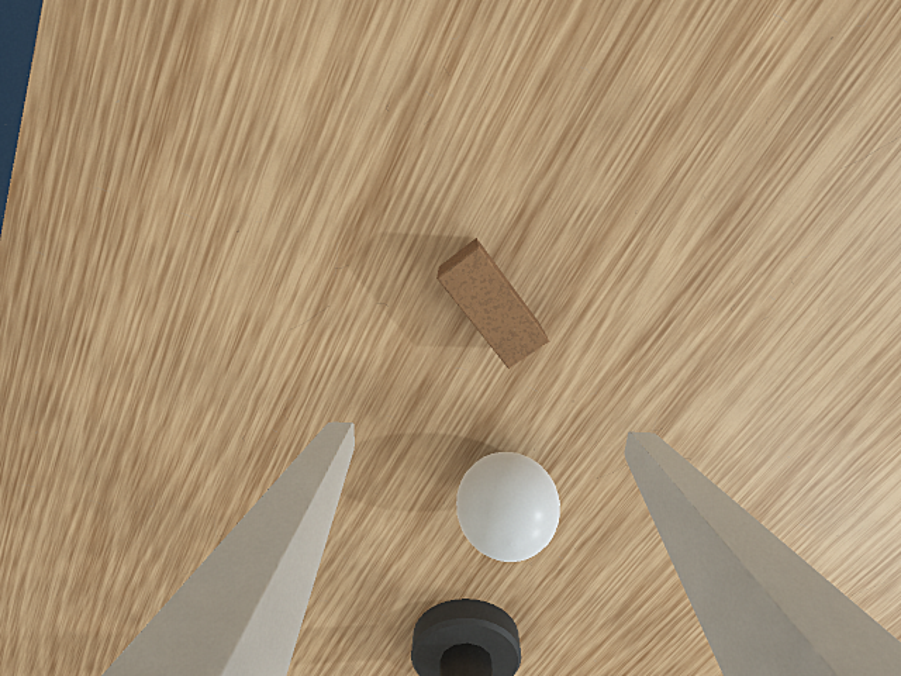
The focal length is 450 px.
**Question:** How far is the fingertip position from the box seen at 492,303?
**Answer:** 14.5 cm

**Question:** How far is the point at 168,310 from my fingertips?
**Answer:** 26.3 cm

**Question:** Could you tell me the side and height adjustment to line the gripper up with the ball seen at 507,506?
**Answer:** Right: 2.2 cm / down: 12.4 cm

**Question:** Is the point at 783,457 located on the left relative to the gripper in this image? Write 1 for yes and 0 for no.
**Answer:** 0

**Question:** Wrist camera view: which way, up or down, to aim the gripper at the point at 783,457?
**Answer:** Down

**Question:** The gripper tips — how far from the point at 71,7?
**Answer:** 30.6 cm

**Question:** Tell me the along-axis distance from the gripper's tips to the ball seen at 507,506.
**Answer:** 11.7 cm

